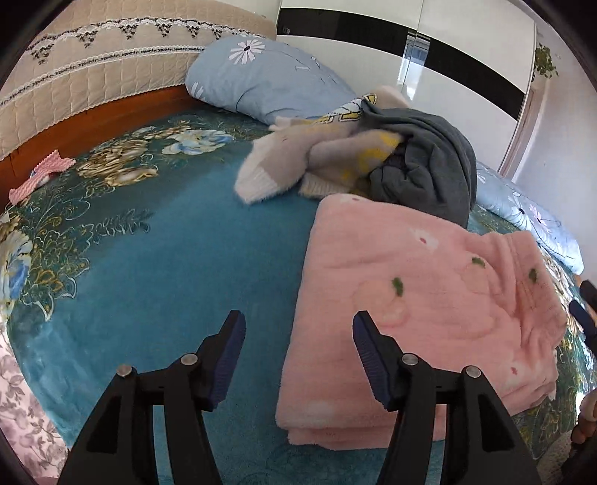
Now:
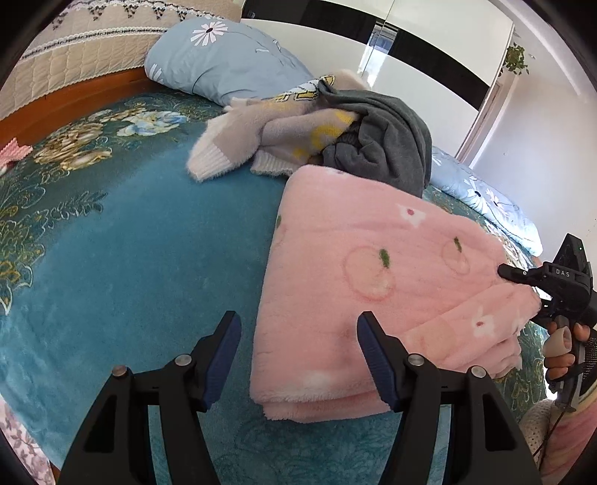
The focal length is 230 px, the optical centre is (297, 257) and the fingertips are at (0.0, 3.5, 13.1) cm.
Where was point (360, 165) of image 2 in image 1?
[408, 191]
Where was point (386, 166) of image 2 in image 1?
[433, 191]
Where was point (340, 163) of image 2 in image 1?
[388, 188]
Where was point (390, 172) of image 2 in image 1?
[438, 198]
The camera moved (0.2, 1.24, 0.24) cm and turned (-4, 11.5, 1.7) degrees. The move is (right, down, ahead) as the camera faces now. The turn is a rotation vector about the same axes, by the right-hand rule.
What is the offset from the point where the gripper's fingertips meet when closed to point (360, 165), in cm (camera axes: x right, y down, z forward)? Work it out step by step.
Same point in image 1: (408, 191)
Lens distortion: too large to triangulate
Depth ≈ 26.7 cm
Right of the camera ≈ 8.1 cm
Down from the camera ≈ -11.6 cm
From the fingertips = (right, down, depth) - fingertips = (8.1, -11.6, 26.7) - (0.0, 3.5, 13.1) = (8.1, -15.1, 13.6) cm
Between the fingers? no
